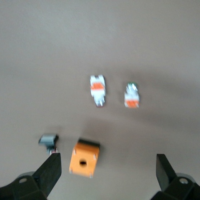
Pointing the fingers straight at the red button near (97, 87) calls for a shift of 4.7 centimetres left and 7.7 centimetres up.
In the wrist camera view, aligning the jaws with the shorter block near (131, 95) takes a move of 4.4 centimetres right and 5.6 centimetres up.
